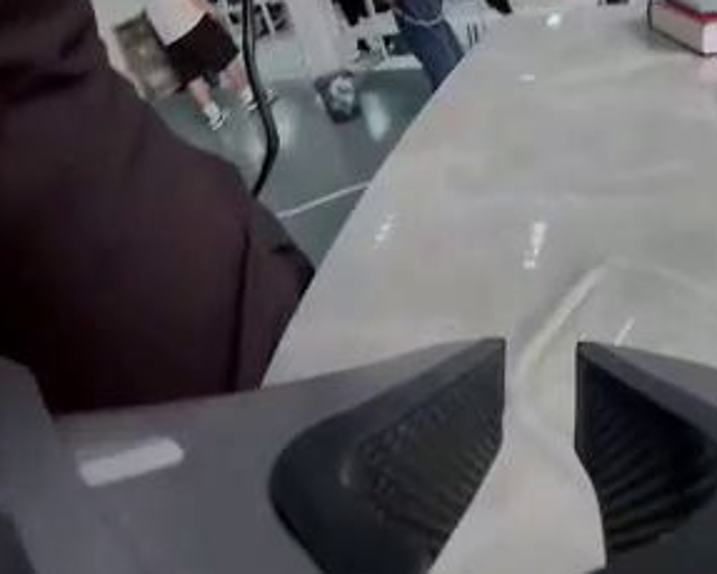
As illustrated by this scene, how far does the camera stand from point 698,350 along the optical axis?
149 millimetres

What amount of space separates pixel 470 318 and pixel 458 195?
0.385ft

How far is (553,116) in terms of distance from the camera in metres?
0.32

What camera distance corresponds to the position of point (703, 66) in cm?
26.4

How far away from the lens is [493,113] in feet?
1.18

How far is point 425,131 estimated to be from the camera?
38.1 centimetres

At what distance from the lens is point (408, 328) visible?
0.24 meters

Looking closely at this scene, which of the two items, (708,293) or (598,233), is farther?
(598,233)

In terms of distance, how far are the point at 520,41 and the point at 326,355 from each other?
21.47 inches

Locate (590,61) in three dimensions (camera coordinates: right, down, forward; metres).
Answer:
(0.286, -0.292, 0.362)

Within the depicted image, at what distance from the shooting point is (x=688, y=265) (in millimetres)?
172

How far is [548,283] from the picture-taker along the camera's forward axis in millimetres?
217

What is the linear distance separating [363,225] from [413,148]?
0.362 feet

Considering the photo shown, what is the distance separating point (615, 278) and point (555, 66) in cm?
35.8

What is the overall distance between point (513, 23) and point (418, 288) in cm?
60.6

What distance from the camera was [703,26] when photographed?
0.25 metres

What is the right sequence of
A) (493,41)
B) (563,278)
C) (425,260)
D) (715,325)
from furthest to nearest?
(493,41) > (425,260) > (563,278) > (715,325)

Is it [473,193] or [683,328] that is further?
[473,193]

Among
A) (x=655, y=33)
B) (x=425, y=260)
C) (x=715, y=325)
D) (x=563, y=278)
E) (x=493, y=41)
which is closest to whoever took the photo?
(x=715, y=325)

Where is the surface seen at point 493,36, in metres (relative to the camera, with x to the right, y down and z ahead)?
(0.202, -0.430, 0.526)

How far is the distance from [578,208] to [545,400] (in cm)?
14.4

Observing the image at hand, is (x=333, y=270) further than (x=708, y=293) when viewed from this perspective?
Yes

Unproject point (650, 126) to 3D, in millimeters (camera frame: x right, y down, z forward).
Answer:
(261, -139, 249)
